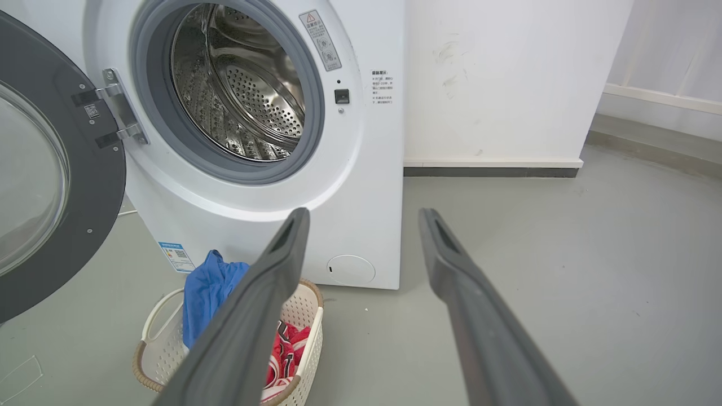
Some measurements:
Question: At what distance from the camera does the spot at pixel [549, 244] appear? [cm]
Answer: 81.5cm

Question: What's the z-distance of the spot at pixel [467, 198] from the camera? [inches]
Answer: 40.6in

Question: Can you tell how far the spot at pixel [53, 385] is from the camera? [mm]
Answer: 563mm

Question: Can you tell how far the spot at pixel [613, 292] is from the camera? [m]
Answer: 0.666m

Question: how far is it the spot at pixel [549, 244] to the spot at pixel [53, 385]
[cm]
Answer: 129.6cm

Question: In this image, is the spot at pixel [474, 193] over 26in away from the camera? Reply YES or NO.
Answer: YES

